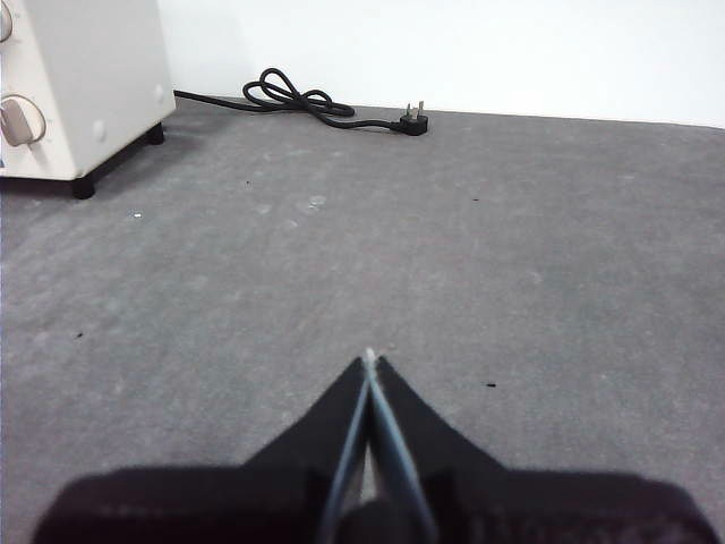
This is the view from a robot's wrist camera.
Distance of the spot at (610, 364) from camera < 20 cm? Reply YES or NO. NO
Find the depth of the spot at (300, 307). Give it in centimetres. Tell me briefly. From the viewpoint of this photo, the spot at (300, 307) is 34.1 cm away.
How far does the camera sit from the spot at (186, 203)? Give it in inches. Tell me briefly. The spot at (186, 203) appears at a camera distance of 18.1 in.
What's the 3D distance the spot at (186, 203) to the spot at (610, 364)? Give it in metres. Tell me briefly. distance from the spot at (186, 203) to the spot at (610, 364) is roughly 0.364 m
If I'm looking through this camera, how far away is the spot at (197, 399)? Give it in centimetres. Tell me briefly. The camera sees the spot at (197, 399) at a depth of 27.4 cm.
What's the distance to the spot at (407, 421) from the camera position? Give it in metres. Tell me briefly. In camera coordinates, the spot at (407, 421) has a depth of 0.094 m.
